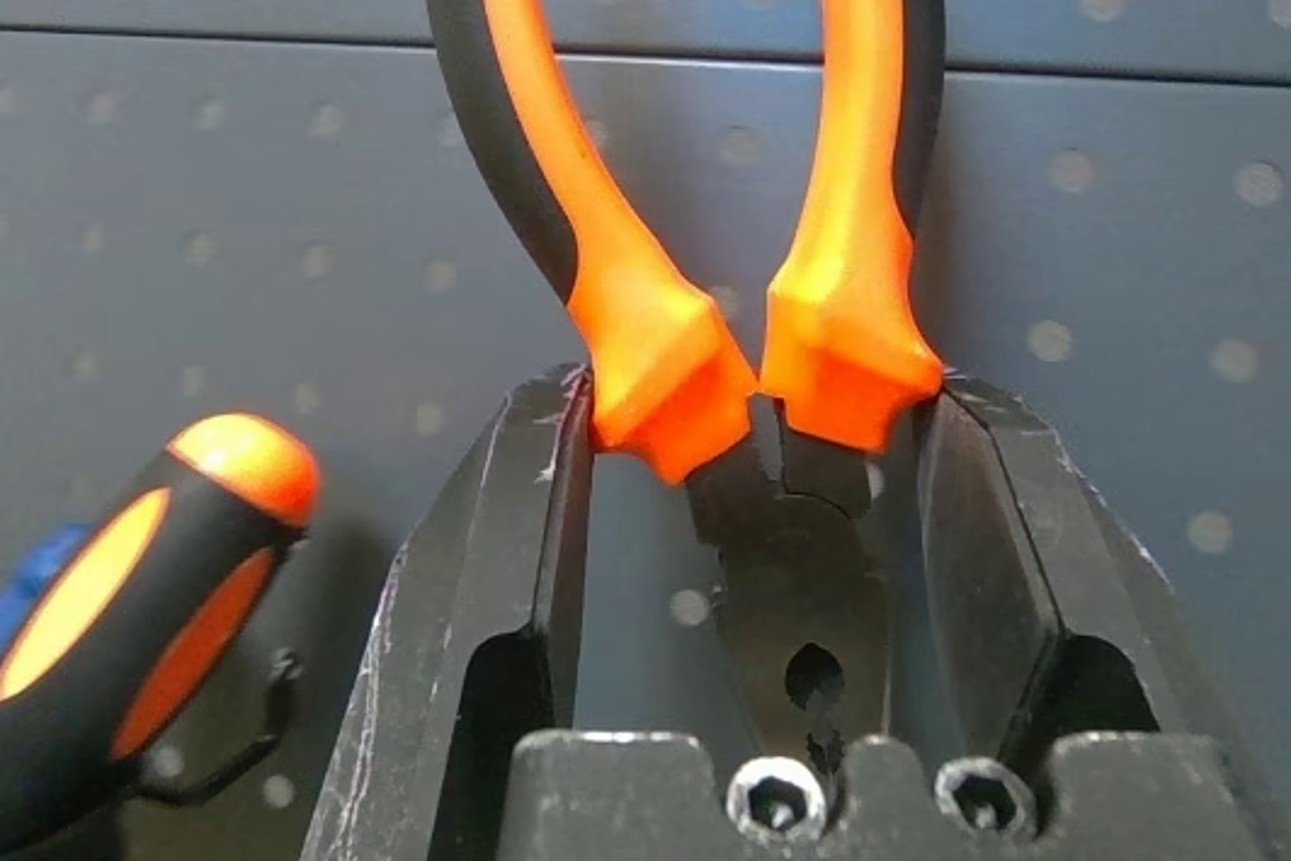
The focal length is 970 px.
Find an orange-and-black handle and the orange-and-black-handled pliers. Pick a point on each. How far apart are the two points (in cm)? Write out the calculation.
Orange-and-black handle: at (137, 622), depth ≈ 12.9 cm
Orange-and-black-handled pliers: at (848, 357), depth ≈ 9.7 cm
Gap across the image ≈ 9.7 cm
Depth gap = 12.9 - 9.7 = 3.2 cm
Total distance = √(gap across the image² + depth gap²) = √(9.7² + 3.2²) = 10.2 cm
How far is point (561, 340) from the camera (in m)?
0.164
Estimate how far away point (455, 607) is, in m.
0.072
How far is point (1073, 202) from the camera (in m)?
0.143
